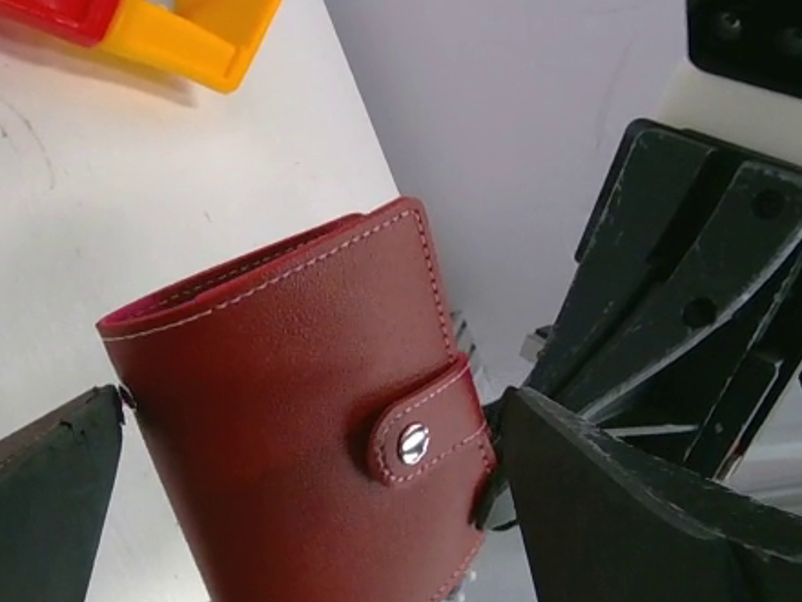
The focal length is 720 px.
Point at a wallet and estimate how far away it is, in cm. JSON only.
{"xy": [303, 455], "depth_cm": 15.4}
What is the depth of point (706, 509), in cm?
8.3
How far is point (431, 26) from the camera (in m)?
0.754
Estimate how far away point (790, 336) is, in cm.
20.9
